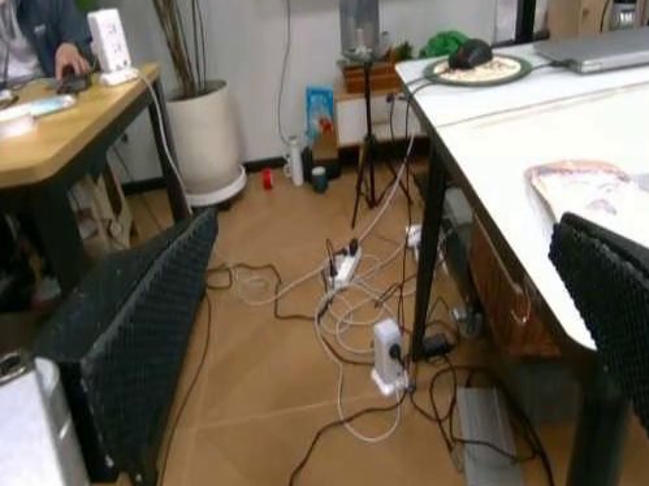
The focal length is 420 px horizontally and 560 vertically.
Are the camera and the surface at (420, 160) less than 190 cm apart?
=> No
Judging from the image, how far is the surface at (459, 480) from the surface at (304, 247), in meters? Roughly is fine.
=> 1.12 m
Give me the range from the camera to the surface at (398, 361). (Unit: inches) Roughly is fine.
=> 51 in
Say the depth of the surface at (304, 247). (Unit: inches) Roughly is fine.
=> 80 in
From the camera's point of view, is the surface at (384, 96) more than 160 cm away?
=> Yes
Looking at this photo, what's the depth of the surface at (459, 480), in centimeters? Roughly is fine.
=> 109 cm
